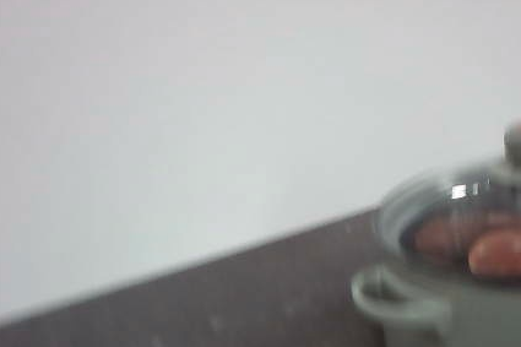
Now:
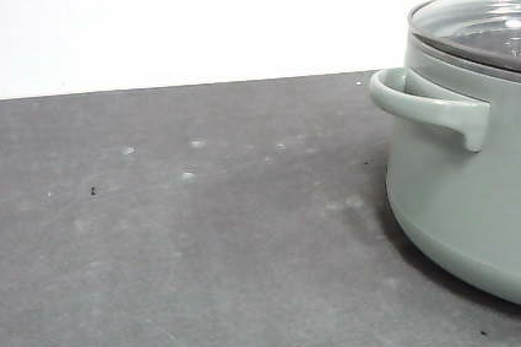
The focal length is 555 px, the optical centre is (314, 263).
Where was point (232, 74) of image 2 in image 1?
[235, 242]
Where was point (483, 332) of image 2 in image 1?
out of view
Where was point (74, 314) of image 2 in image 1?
out of view
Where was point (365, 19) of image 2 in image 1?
[343, 172]
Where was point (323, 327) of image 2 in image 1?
out of view
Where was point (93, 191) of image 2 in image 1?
out of view
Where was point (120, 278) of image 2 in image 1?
out of view
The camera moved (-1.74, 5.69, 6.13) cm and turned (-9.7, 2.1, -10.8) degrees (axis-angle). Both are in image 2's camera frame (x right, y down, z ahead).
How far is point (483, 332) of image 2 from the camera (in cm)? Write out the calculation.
In image 1: out of view, so can't triangulate
Estimated depth ≈ 31.1 cm
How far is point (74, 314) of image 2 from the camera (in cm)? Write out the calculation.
In image 1: out of view, so can't triangulate
Estimated depth ≈ 32.4 cm
